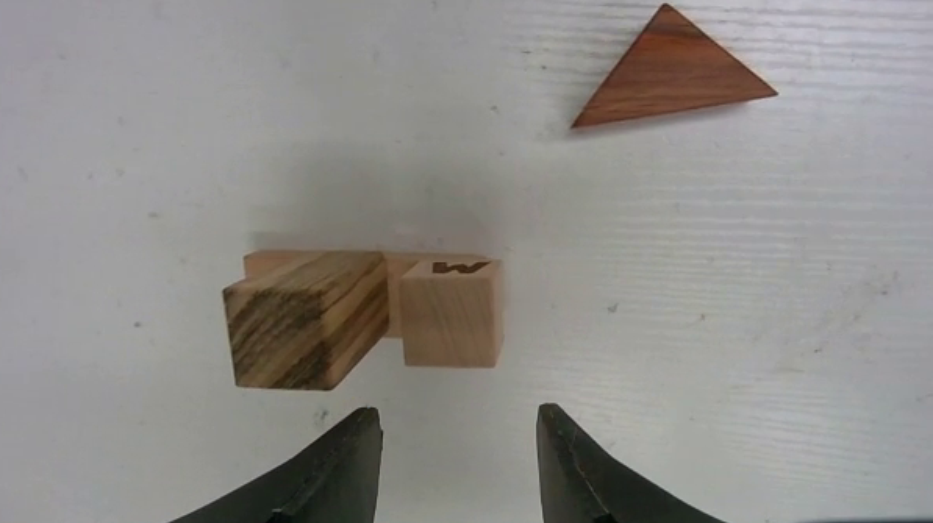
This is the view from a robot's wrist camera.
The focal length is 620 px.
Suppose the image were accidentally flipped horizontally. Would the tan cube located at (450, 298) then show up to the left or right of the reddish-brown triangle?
Right
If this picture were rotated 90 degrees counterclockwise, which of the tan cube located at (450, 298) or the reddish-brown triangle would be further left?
The reddish-brown triangle
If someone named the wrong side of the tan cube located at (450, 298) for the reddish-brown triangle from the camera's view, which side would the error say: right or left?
Left
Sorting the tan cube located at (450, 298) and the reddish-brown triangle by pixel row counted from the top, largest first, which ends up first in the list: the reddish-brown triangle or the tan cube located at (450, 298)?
The tan cube
